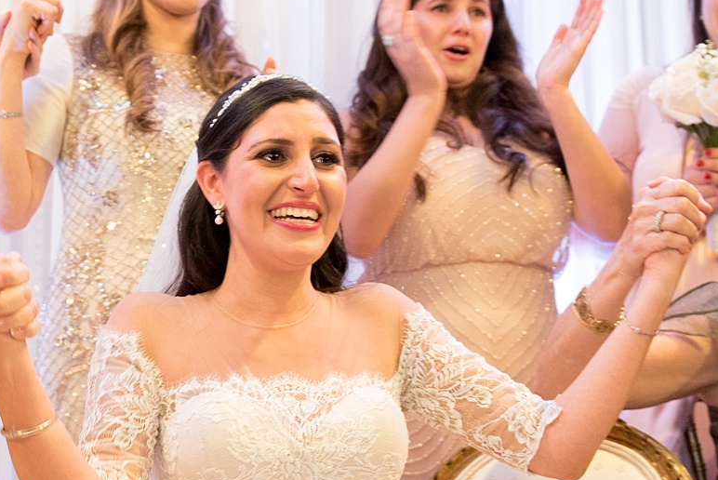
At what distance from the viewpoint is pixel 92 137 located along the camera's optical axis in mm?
2638

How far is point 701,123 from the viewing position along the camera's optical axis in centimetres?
282

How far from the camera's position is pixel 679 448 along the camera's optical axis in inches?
107

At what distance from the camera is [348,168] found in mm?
2889

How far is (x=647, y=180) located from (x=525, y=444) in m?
1.10

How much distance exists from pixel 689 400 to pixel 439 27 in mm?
1012

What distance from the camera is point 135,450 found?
1885 millimetres

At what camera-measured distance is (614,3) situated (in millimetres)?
3919

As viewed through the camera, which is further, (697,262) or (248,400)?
(697,262)

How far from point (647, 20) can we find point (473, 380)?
7.36 ft

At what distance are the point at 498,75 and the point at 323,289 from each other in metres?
0.97

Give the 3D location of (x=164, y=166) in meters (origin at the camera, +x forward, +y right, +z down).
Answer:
(2.60, -0.41, -0.15)

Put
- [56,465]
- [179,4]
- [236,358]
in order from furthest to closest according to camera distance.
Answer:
1. [179,4]
2. [236,358]
3. [56,465]

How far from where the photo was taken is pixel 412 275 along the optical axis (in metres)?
2.79

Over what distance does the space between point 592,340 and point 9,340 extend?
1071mm

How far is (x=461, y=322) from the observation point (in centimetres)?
270

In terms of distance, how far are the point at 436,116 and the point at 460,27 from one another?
357mm

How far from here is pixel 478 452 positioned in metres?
2.36

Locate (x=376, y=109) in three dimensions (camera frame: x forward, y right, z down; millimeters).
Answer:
(2951, 37, -302)

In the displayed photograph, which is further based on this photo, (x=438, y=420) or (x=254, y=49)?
(x=254, y=49)

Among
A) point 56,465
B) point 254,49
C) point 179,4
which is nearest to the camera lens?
point 56,465

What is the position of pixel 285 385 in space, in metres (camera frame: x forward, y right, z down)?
(1.99, -0.12, 0.23)
